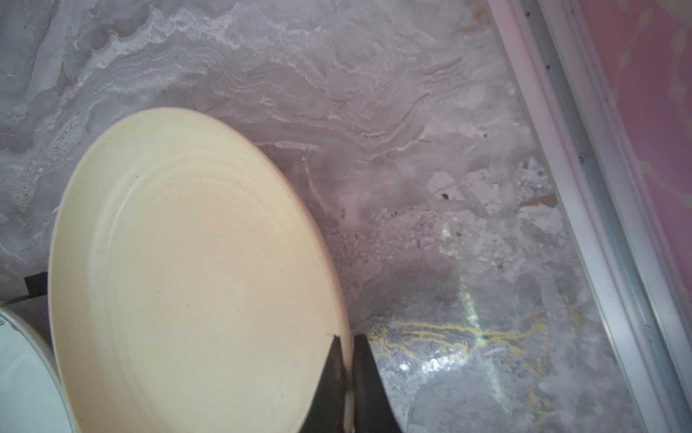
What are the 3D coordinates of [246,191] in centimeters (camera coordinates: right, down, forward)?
(-4.9, -0.9, 11.8)

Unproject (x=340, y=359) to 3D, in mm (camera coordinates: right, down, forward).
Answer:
(-3, 45, 79)

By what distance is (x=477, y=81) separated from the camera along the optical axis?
4.30 inches

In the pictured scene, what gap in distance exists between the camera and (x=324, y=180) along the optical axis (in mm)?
128

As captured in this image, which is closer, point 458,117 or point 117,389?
point 458,117

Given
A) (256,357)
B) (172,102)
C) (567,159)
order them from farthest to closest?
(172,102), (256,357), (567,159)

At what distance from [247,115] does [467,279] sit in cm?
14.1

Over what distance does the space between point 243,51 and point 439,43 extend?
0.102 metres

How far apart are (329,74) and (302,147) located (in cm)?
3.7

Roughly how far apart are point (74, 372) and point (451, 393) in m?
0.219

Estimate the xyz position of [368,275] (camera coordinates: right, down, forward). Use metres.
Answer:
(0.011, 0.031, 0.126)

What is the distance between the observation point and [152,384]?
0.147 meters

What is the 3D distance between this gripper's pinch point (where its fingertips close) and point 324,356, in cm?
1.8

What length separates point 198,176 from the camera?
126mm

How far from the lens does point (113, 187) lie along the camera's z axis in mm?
139

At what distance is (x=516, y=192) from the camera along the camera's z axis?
0.109 m

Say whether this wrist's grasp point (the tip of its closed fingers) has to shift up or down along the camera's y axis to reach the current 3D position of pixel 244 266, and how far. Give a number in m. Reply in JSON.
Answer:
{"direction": "up", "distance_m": 0.024}

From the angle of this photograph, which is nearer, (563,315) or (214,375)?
(563,315)

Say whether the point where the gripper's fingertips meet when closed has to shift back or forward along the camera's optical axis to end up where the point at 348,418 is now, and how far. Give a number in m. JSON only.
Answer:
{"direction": "back", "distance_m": 0.029}

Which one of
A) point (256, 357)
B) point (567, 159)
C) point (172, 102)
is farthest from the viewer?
point (172, 102)

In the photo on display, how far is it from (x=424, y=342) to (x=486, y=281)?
1.65 inches

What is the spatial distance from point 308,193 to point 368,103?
0.053 metres

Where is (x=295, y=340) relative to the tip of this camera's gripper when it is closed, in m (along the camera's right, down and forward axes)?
(-0.024, 0.007, 0.021)

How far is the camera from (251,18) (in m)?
0.131

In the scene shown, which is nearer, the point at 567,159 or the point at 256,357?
the point at 567,159

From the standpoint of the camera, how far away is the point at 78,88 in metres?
0.162

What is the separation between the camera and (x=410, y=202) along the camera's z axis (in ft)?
0.391
